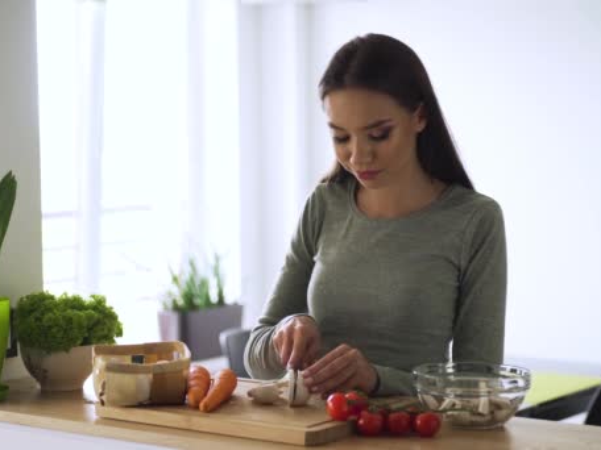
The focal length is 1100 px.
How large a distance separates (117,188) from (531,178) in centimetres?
226

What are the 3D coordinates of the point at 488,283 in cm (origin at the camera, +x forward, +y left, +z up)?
(198, -34, -11)

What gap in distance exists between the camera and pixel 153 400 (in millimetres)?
1924

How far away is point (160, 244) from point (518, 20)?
2372 millimetres

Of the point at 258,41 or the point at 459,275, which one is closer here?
the point at 459,275

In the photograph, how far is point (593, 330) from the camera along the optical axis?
18.5 feet

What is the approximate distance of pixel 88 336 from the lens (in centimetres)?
226

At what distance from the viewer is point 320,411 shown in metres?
1.84

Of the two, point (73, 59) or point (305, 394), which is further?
point (73, 59)

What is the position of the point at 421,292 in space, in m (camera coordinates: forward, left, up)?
(2.02, -0.22, -0.12)

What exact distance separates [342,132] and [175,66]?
448 centimetres

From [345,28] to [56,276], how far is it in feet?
7.48

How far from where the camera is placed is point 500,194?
592cm

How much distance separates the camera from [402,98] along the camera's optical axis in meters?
1.99

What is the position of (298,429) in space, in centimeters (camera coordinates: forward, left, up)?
(170, 0, -32)

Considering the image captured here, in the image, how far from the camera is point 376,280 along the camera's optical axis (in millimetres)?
2059

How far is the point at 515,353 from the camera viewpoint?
5929mm

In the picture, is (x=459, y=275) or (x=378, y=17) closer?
(x=459, y=275)

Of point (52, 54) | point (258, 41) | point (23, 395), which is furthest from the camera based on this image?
point (258, 41)

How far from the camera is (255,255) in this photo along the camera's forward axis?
687 centimetres

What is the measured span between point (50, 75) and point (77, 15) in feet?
1.16

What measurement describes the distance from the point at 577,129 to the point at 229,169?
2138mm

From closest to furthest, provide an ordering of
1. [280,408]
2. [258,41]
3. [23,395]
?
[280,408] < [23,395] < [258,41]
